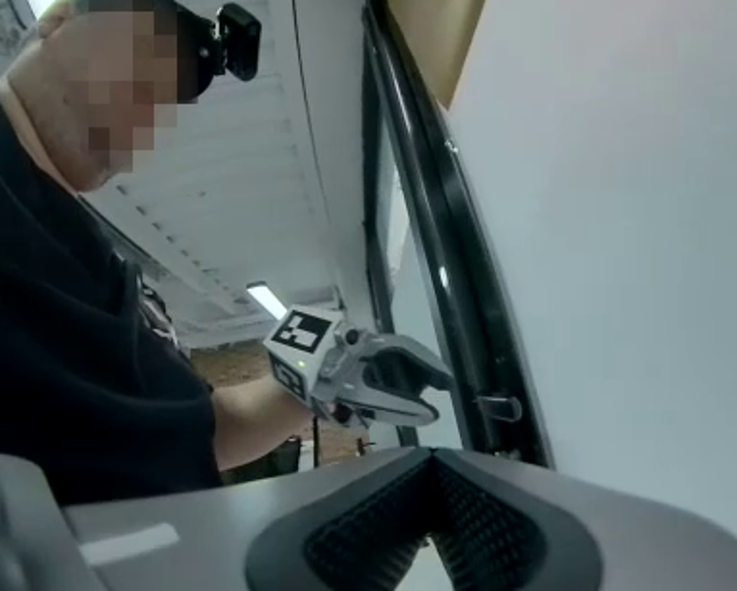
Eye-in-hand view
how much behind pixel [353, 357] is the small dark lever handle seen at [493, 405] 0.081 m
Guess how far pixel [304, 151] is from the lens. 1.948 m
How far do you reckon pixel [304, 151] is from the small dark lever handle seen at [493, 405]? 2.043 m
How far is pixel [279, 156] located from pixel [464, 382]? 2.072 m
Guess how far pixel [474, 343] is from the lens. 0.449 m
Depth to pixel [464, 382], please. 0.466 m
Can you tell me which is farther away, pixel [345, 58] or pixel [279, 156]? Pixel [279, 156]
